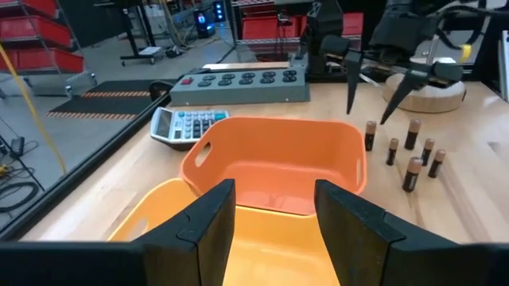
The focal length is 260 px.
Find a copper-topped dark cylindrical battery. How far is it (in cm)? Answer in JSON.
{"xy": [414, 127], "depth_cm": 39.5}
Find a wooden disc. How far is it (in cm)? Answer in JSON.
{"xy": [433, 99], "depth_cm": 48.3}
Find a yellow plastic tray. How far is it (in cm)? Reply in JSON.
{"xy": [278, 253], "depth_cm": 28.3}
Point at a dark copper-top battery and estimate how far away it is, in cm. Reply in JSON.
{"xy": [371, 123], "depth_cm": 39.5}
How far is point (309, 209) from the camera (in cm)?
33.0
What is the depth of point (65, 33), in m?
3.712
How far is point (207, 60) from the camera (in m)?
4.402
